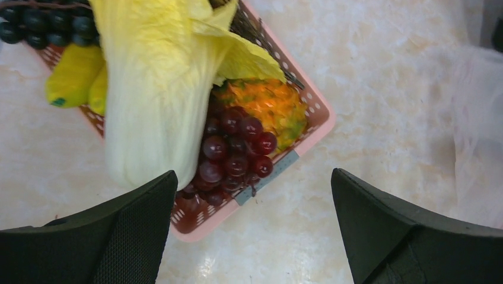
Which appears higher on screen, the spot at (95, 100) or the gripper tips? the spot at (95, 100)
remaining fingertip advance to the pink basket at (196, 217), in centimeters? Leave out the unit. 2.7
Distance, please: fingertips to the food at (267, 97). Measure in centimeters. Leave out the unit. 12.1
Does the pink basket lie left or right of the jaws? left
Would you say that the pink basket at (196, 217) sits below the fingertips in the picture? yes
